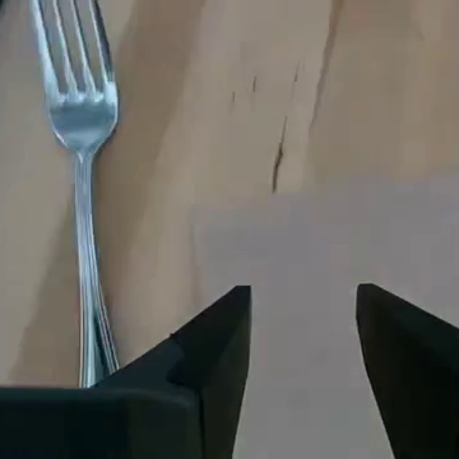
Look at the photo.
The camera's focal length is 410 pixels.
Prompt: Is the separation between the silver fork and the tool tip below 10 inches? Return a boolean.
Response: True

